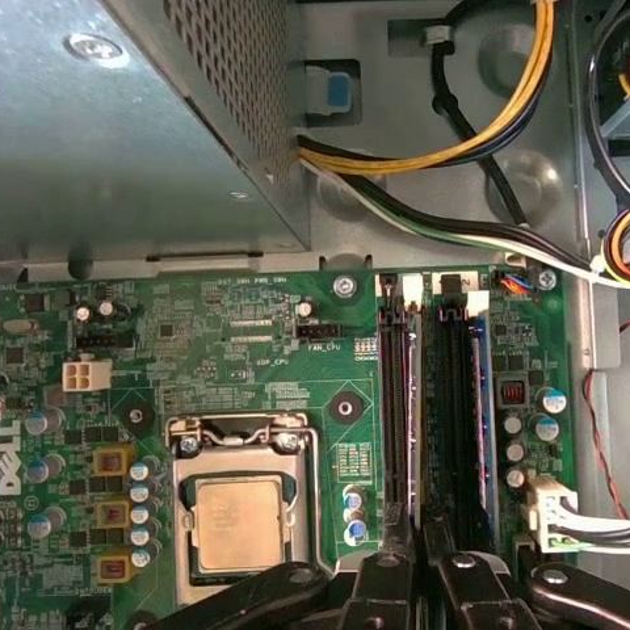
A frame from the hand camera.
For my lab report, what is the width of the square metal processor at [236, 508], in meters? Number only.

0.030

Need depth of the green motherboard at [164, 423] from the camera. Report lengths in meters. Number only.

0.186

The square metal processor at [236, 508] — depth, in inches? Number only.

7.1

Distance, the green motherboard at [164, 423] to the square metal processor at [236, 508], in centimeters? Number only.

4.0

